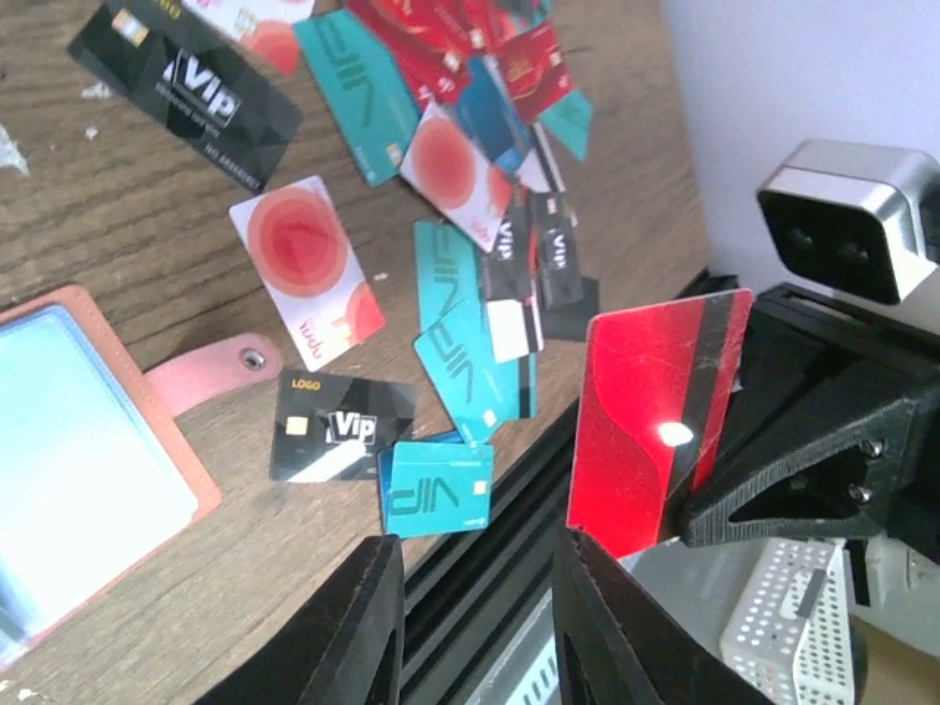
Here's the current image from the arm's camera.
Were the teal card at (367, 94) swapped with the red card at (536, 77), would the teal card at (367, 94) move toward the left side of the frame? No
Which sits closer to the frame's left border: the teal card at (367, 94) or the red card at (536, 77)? The teal card
